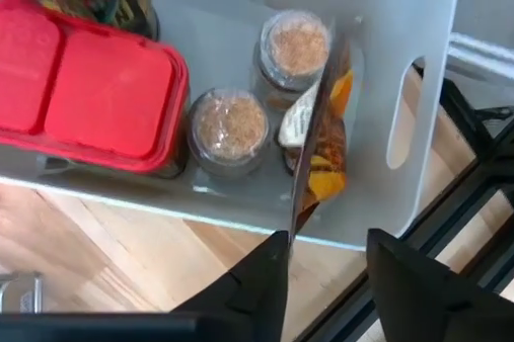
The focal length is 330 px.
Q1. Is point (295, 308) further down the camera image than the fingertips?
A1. yes

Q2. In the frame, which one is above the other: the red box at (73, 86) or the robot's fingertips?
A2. the red box at (73, 86)

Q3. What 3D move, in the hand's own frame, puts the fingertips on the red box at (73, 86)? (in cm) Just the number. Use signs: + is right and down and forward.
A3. -8.4, -4.9, 1.4

